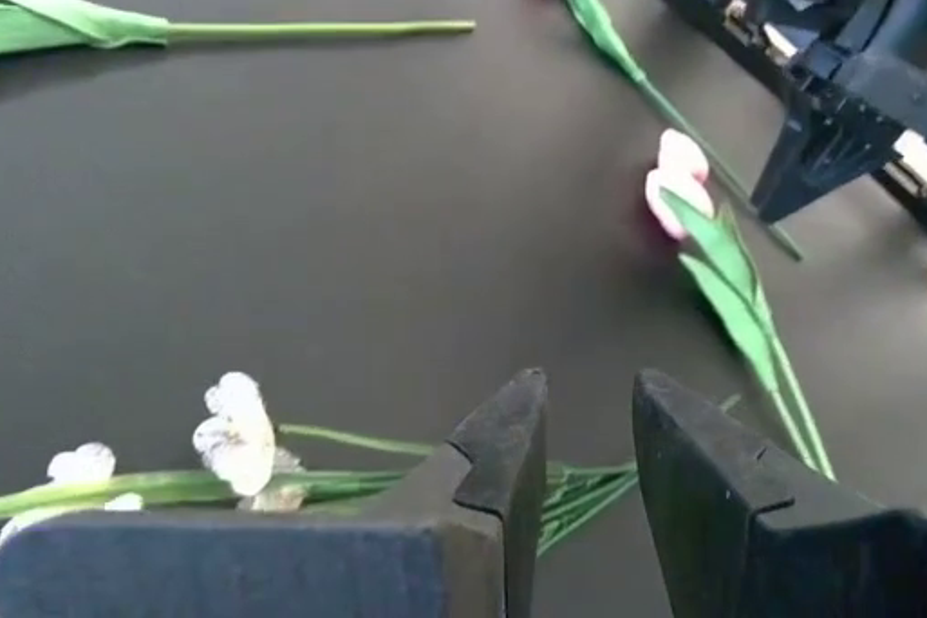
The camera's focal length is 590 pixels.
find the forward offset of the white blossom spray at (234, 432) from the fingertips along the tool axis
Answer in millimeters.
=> 46
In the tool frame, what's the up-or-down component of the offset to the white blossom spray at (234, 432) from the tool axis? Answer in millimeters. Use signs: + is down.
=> 37
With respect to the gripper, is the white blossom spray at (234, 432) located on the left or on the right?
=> left
